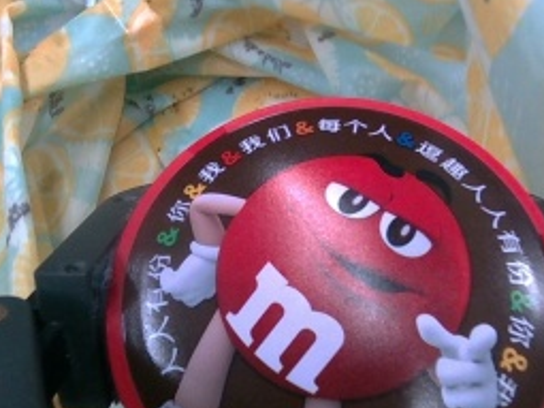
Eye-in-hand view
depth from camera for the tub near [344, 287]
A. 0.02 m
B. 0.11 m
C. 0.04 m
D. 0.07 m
D
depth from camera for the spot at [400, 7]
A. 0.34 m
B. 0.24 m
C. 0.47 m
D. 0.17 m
D
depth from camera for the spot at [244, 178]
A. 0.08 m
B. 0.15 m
A
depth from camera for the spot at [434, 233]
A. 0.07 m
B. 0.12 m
A
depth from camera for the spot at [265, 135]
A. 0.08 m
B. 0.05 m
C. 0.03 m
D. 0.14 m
A
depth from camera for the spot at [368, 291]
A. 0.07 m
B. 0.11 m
A
